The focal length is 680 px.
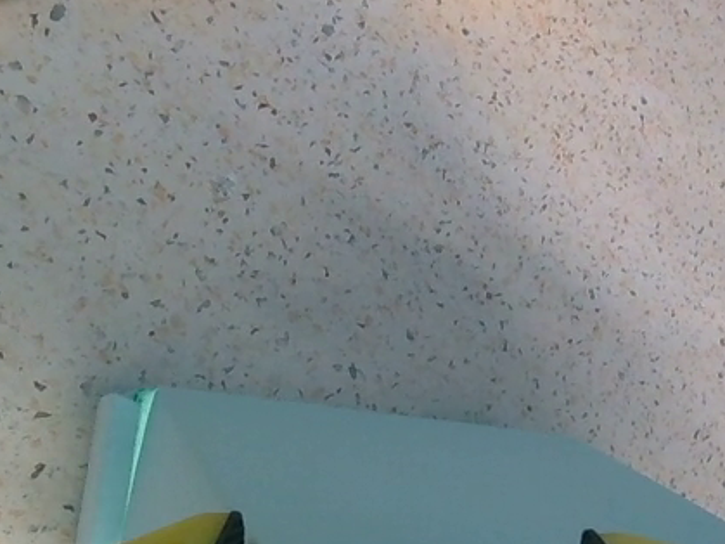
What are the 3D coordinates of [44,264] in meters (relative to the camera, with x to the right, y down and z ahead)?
(-0.085, -0.002, 0.186)

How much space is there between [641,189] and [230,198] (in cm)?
20.2

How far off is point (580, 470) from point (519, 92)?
0.158 m

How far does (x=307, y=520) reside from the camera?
113mm

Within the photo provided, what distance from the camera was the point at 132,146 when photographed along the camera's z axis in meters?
0.202

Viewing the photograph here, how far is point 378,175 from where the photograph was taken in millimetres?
243

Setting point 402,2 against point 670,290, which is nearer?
point 402,2

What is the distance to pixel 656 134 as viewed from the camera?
327 millimetres

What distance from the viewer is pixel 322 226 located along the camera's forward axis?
229 millimetres

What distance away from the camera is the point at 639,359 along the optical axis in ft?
0.988

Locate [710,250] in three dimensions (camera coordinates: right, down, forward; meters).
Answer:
(0.181, -0.011, 0.339)

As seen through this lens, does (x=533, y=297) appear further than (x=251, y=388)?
Yes

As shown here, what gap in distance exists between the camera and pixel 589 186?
0.298 metres

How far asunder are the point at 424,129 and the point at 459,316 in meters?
0.071

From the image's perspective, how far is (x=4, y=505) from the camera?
0.173 meters

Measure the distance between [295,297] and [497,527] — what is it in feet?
0.363

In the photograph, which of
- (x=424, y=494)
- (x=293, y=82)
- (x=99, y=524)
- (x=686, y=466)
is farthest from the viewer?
(x=686, y=466)

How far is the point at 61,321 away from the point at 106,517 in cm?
5.3

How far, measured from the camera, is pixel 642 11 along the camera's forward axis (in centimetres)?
33.4

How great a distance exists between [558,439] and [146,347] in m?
0.157

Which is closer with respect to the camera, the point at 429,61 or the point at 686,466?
the point at 429,61

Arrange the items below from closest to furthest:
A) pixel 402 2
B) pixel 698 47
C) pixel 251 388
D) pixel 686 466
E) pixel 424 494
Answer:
pixel 424 494 < pixel 251 388 < pixel 402 2 < pixel 686 466 < pixel 698 47

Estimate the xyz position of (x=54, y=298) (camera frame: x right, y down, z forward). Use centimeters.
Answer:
(-8.2, 0.7, 18.6)
